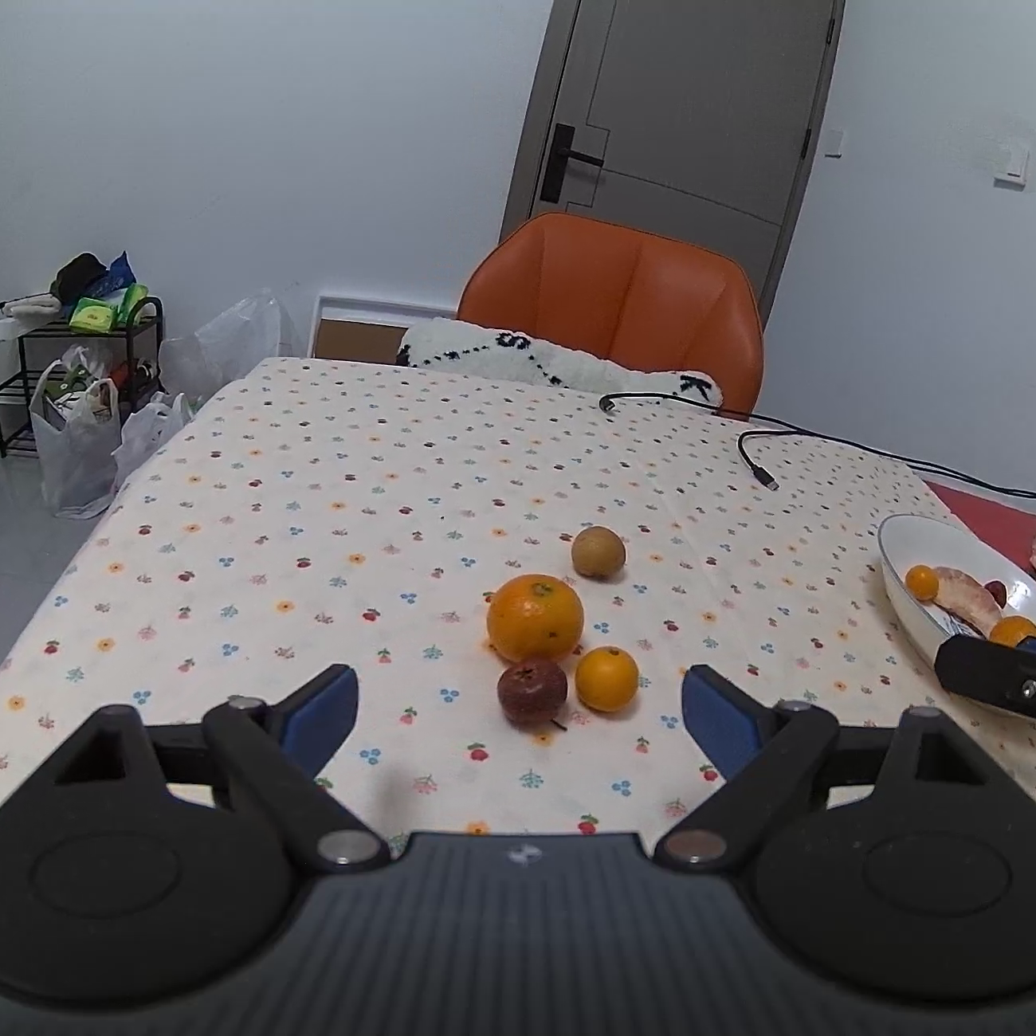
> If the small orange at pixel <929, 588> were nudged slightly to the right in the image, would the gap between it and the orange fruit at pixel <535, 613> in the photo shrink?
No.
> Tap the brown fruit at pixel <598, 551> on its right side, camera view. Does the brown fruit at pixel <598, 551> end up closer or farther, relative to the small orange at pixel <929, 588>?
Farther.
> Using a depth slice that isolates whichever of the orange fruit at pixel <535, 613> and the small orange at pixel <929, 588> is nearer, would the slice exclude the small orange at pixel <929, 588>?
Yes.
